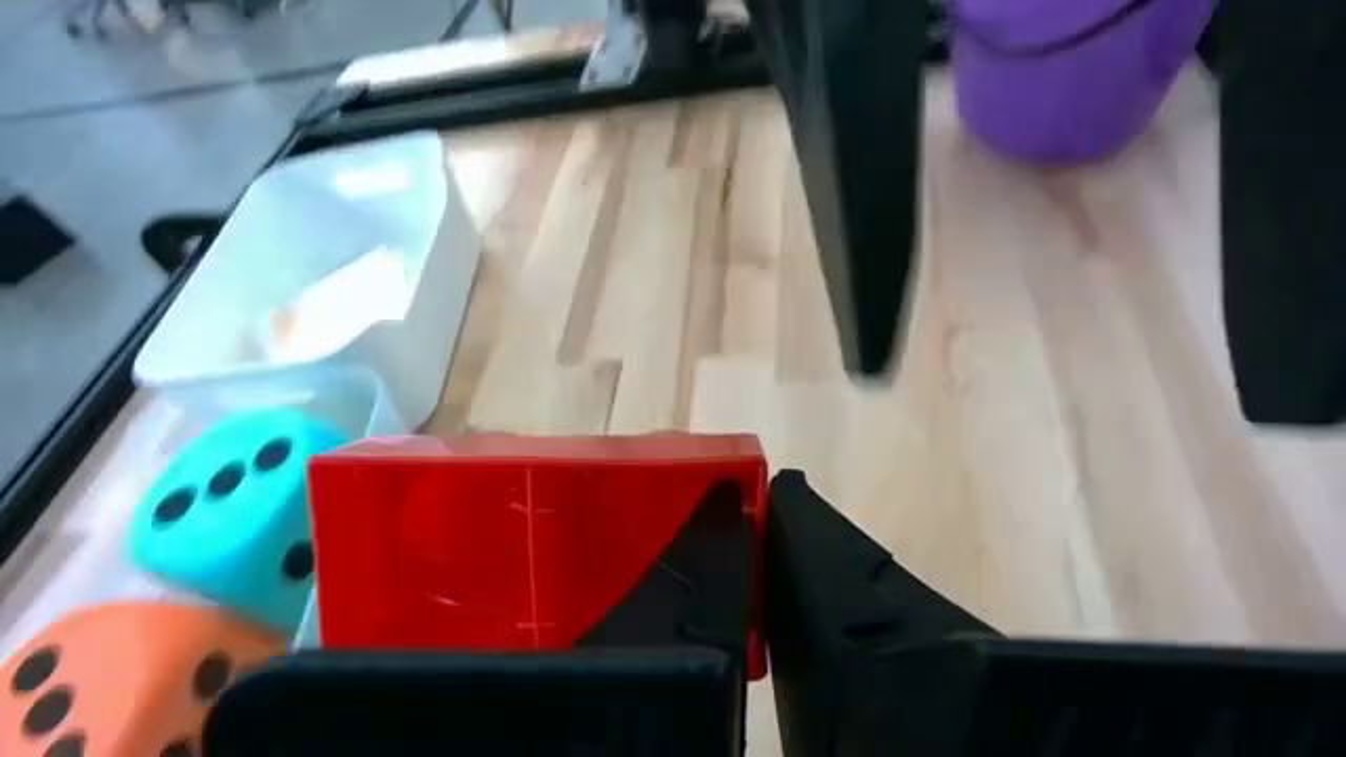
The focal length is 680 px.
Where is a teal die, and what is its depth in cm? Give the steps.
Pixel: (221, 539)
Edge pixels: (204, 595), (289, 409)
Apparent size = √((289 - 204)² + (595 - 409)²) = 205 px
Actual size ≈ 8.1 cm
Distance from the camera = focal length × actual size / apparent size = 680 × 8.1 / 205 = 26.9 cm
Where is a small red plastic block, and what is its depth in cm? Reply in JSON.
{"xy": [493, 535], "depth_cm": 10.1}
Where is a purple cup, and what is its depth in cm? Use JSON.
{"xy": [1067, 64], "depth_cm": 35.5}
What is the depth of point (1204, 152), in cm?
40.2
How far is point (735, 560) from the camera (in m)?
0.076
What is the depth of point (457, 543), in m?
0.101
